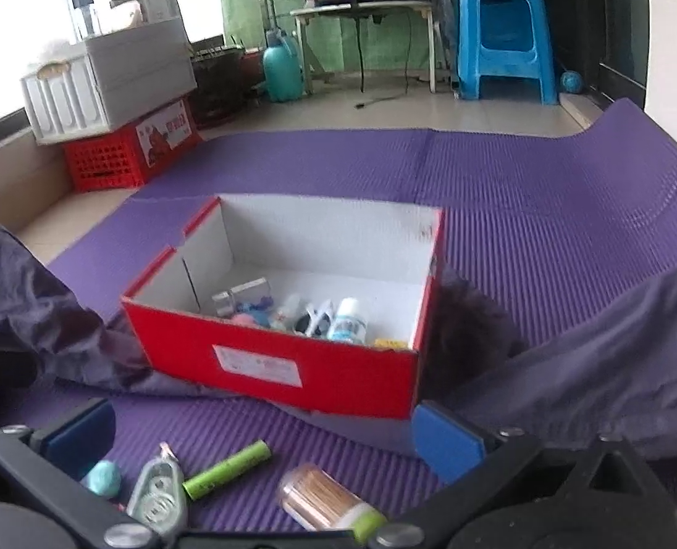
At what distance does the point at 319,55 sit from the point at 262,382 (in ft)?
5.813

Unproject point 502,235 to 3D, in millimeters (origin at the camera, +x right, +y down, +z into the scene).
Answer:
(248, -59, 661)

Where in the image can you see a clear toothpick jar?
[325,498]

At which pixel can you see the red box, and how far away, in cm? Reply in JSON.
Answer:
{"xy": [277, 363], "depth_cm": 38.3}

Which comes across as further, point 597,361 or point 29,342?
point 29,342

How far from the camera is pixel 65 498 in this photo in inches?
2.21

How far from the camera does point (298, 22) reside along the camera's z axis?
5.078ft

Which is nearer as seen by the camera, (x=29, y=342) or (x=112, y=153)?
(x=29, y=342)

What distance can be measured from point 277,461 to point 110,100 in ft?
2.858

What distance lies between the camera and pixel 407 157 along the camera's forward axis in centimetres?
94.9

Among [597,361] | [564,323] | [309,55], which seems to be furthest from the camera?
[309,55]

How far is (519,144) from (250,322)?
32.15 inches

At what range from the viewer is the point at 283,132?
120.5 cm

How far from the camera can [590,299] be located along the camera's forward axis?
1.709 ft

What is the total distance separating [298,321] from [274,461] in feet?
0.570

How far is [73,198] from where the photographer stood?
1.018 metres

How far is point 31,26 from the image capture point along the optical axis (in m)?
0.946

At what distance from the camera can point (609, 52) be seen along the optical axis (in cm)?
120.3

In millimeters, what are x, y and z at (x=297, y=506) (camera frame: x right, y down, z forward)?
(-26, 170, 306)
